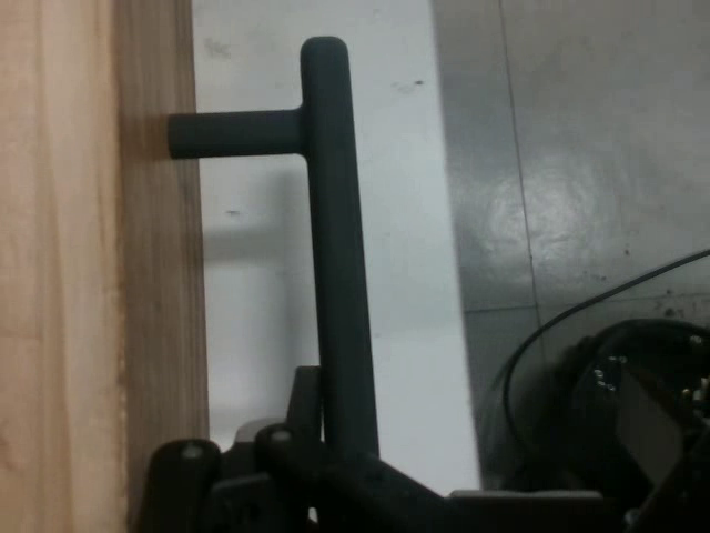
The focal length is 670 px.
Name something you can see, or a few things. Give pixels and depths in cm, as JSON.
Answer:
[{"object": "bar", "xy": [338, 279], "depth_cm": 17.7}]

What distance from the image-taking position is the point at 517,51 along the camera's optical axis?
101.6 centimetres

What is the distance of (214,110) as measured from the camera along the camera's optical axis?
0.975ft

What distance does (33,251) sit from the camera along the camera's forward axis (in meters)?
0.12

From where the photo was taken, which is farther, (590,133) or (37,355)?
(590,133)

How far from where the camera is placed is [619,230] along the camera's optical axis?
3.192 feet

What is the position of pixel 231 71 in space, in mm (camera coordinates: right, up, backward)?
(-55, 87, -301)

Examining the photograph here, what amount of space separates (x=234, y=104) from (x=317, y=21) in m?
0.06

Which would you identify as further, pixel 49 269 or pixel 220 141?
pixel 220 141

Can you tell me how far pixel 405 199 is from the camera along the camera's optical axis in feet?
0.96

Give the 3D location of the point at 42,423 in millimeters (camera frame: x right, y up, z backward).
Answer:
(-53, -27, -115)

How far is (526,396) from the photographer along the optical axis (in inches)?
36.52

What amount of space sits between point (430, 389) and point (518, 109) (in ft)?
2.63

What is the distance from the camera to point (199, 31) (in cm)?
30.3

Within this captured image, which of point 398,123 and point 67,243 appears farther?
point 398,123

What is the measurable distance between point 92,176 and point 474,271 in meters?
0.86

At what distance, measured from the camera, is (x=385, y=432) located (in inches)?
10.80

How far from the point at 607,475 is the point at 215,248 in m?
0.65
